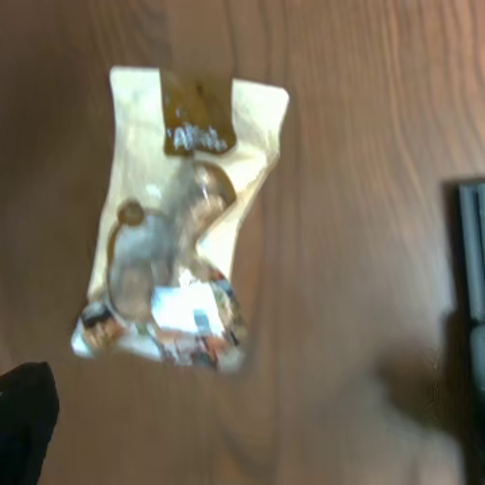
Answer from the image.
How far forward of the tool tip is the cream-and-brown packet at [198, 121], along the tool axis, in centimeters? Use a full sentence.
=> Counting only the direction the gripper points, the cream-and-brown packet at [198, 121] is ahead of the jaw tips by 26.8 centimeters.
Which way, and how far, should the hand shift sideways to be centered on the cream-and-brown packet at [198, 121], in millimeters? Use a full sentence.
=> The sideways correction needed to align the end effector with the cream-and-brown packet at [198, 121] is 77 millimeters to the left.
